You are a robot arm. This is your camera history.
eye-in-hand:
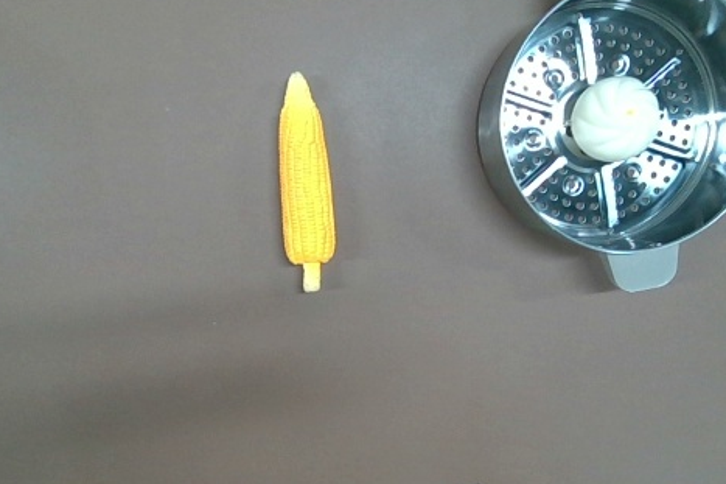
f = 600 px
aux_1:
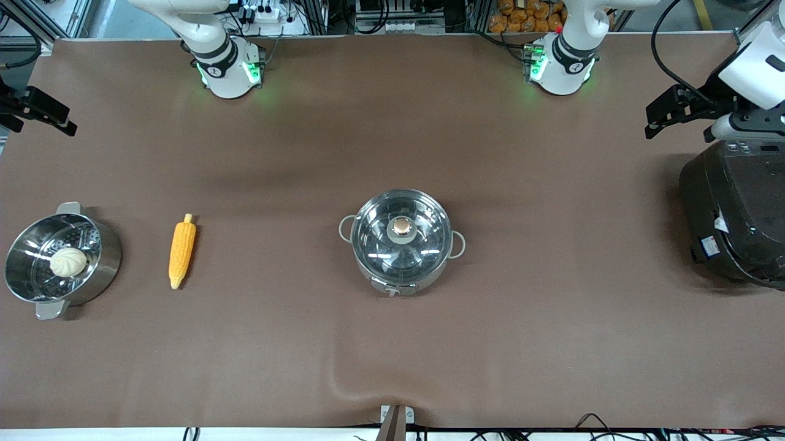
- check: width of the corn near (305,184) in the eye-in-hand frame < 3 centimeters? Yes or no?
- No.
